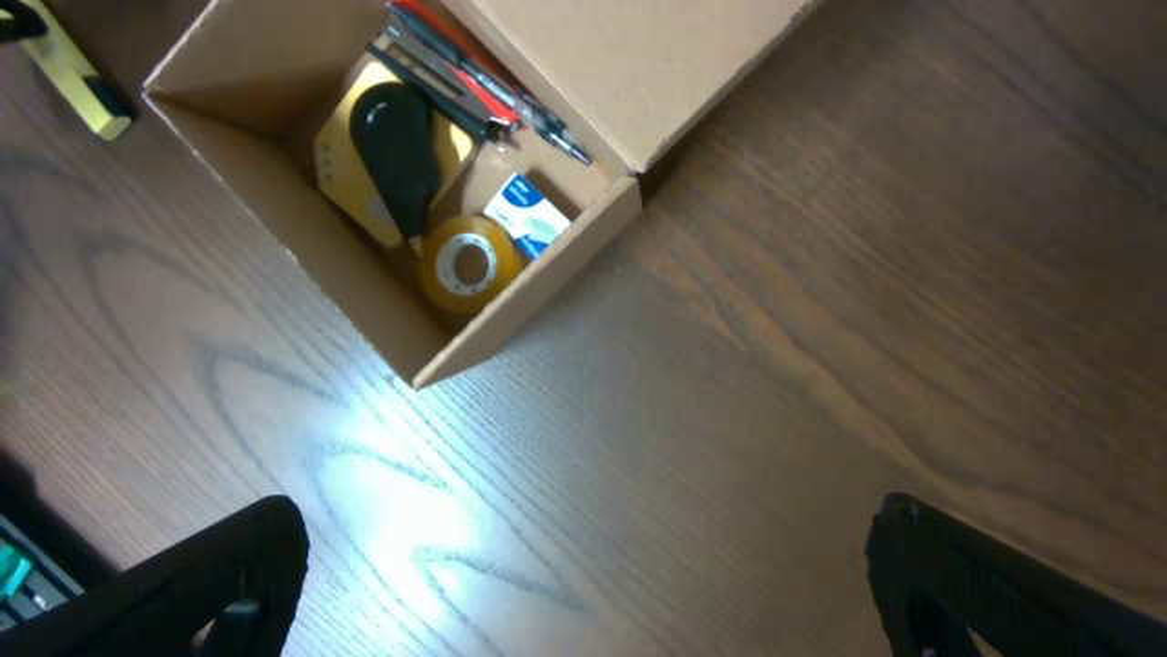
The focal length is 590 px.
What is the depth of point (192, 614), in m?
0.072
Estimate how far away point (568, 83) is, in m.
0.241
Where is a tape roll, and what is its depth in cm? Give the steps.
Location: (464, 236)
Endpoints: (428, 296), (502, 228)
Apparent span = sqrt((502 - 428)^2 + (296 - 228)^2) = 100 px
Real span ≈ 5.8 cm
Distance = focal length * real span / apparent span = 590 * 5.8 / 100 = 34.2 cm
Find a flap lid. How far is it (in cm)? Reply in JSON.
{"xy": [642, 61], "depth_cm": 23.3}
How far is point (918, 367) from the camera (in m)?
0.323
